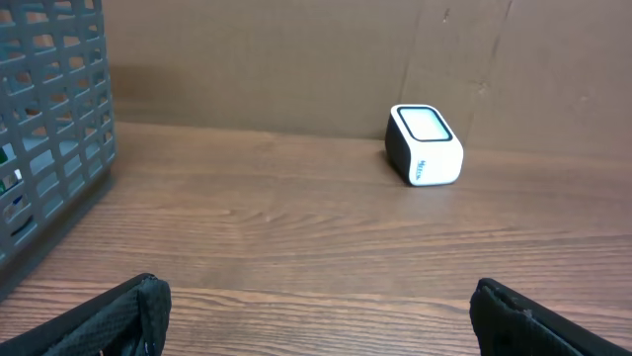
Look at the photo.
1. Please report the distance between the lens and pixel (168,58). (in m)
0.561 m
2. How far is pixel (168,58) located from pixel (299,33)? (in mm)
236 mm
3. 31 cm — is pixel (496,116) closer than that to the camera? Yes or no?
no
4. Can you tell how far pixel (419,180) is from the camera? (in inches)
18.8 in
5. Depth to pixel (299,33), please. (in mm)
538 mm
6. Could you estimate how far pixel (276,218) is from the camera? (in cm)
39.1 cm
